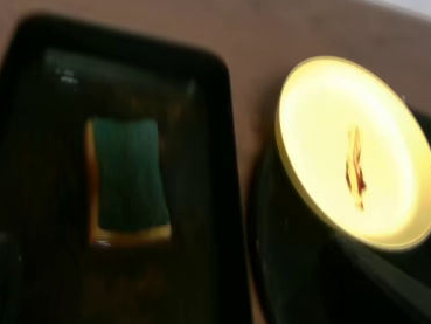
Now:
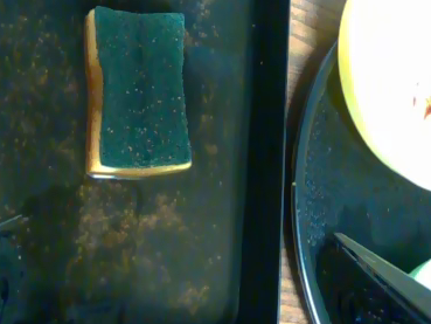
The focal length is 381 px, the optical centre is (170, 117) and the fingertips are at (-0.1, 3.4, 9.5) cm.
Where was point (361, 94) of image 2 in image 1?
[300, 172]
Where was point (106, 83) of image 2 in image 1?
[102, 171]
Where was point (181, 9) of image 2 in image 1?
[154, 118]
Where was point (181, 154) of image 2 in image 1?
[161, 220]
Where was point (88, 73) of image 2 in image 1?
[87, 167]
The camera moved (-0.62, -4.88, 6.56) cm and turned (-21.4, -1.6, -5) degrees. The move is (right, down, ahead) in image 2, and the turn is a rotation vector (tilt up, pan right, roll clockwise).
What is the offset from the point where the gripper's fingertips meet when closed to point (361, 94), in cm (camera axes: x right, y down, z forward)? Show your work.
Match in image 1: (300, 172)
Lens distortion: small
With the camera's turn undone = (300, 172) rotated by (21.4, 1.6, 5) degrees = (315, 40)
Shift in y = 40 - 94 = -54 px
Pixels from centre = 40 - 117 = -77 px
Depth = (focal length · move down - pixels from centre · move ahead) / shift = (381 · (-4.88) - (-77) · 6.56) / (-54) = (-1859.28 - (-505.12)) / (-54) = -1354.16 / (-54) = 25.1 cm
Right of the camera = (x - centre x) · depth / focal length = (361 - 170) · 25.1 / 381 = 12.6 cm
Down from the camera = (y - centre y) · depth / focal length = (94 - 117) · 25.1 / 381 = -1.5 cm
From the fingertips = (right, down, depth) - fingertips = (12.6, -1.5, 25.1) - (-0.1, 3.4, 9.5) = (12.7, -4.9, 15.6) cm
Between the fingers? no
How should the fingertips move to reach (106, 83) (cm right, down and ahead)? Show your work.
Match in image 1: (102, 171)
Lens distortion: small
With the camera's turn undone = (102, 171) rotated by (21.4, 1.6, 5) degrees = (114, 21)
Shift in y = 21 - 83 = -62 px
Pixels from centre = 21 - 117 = -96 px
Depth = (focal length · move down - pixels from centre · move ahead) / shift = (381 · (-4.88) - (-96) · 6.56) / (-62) = (-1859.28 - (-629.76)) / (-62) = -1229.52 / (-62) = 19.8 cm
Right of the camera = (x - centre x) · depth / focal length = (106 - 170) · 19.8 / 381 = -3.3 cm
Down from the camera = (y - centre y) · depth / focal length = (83 - 117) · 19.8 / 381 = -1.8 cm
From the fingertips = (right, down, depth) - fingertips = (-3.3, -1.8, 19.8) - (-0.1, 3.4, 9.5) = (-3.2, -5.2, 10.3) cm
Between the fingers? no
